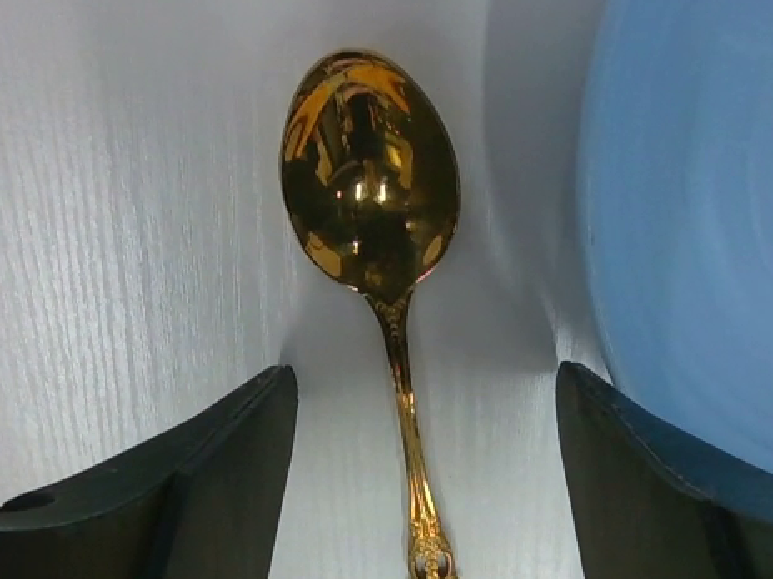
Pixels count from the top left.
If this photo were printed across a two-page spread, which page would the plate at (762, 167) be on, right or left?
right
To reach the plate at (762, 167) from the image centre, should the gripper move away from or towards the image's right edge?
towards
